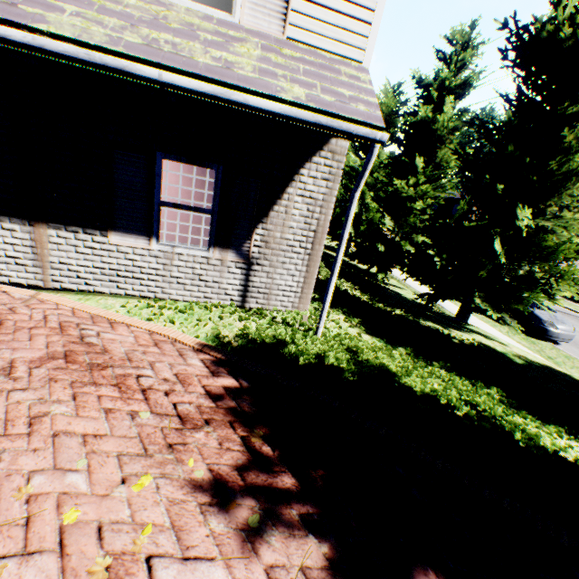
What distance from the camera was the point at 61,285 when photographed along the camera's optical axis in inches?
201

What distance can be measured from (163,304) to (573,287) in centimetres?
1071

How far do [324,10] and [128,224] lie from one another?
4.51 meters

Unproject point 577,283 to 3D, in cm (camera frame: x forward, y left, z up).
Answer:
(814, -810, 17)

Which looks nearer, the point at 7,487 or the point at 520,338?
the point at 7,487

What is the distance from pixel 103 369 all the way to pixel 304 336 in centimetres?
295

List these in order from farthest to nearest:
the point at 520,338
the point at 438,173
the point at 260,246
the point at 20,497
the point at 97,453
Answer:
the point at 438,173
the point at 520,338
the point at 260,246
the point at 97,453
the point at 20,497

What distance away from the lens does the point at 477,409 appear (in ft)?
14.3

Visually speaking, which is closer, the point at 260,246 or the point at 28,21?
the point at 28,21

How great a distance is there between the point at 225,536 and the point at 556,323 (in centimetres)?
1488

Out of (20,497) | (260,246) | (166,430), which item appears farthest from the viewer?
(260,246)

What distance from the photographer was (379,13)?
14.5ft

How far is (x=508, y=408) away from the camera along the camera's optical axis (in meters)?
4.88

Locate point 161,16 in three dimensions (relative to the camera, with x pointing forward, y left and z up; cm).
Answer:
(370, 164, 349)

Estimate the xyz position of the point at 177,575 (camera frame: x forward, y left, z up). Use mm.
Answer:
(1780, 687, -1761)

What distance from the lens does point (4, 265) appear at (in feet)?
15.8

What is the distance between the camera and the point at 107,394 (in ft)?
10.0

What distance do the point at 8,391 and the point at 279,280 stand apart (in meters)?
4.08

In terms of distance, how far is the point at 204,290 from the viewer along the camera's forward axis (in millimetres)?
5609

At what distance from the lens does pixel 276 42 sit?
4.23 metres

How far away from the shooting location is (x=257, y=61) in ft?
12.5

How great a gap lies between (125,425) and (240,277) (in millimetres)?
3333

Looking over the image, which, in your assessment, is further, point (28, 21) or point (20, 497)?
point (28, 21)
